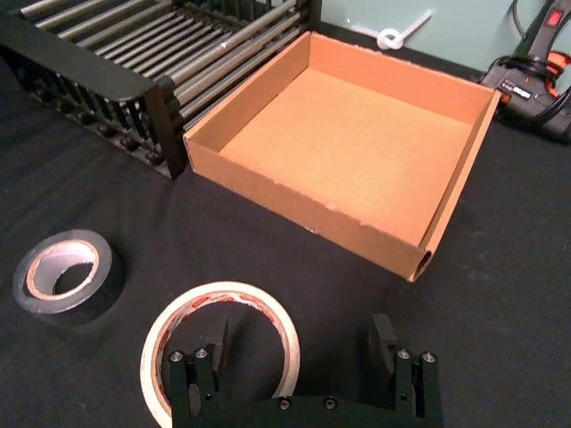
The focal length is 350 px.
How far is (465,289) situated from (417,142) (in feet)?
0.486

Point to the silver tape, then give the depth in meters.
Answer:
(64,277), 0.239 meters

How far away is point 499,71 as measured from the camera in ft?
1.052

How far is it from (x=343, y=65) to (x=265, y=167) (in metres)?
0.159

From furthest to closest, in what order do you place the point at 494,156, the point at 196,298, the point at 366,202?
the point at 494,156 → the point at 366,202 → the point at 196,298

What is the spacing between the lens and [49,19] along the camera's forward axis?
0.344 metres

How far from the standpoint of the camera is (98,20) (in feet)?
1.247

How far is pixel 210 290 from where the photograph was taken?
0.229m

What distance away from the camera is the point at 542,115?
0.315m

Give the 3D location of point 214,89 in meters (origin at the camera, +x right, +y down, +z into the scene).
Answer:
(-0.061, -0.109, 0.293)

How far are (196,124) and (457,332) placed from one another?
239mm

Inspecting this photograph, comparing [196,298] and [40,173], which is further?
[40,173]

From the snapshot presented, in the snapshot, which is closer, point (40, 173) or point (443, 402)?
point (443, 402)

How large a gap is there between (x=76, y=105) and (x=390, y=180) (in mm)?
293

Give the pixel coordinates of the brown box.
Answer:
(303, 192)

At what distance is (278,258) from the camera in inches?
9.90

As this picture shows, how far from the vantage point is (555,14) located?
0.304 meters

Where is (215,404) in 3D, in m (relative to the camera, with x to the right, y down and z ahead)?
(-0.028, 0.072, 0.136)

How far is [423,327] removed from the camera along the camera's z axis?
8.75 inches
